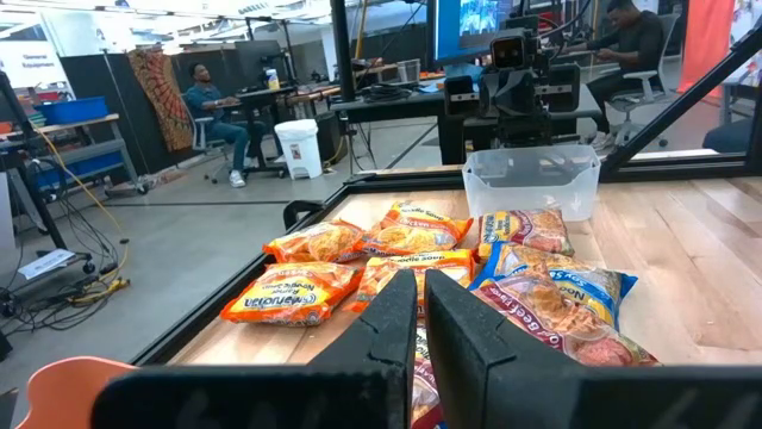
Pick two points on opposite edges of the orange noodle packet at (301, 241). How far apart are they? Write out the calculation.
Physical span: about 12.9 cm
Edges: (270, 242), (359, 240)
Apparent span = sqrt((359 - 270)^2 + (242 - 240)^2) = 89 px
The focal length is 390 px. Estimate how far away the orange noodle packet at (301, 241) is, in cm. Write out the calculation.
Distance = focal length * physical span / apparent span = 390 * 12.9 / 89 = 56.5 cm
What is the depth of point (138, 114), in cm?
496.2
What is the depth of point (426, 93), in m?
1.118
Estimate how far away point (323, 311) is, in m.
0.404
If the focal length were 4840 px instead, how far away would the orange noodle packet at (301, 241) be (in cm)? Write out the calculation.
Distance = focal length * physical span / apparent span = 4840 * 12.9 / 89 = 701.5 cm
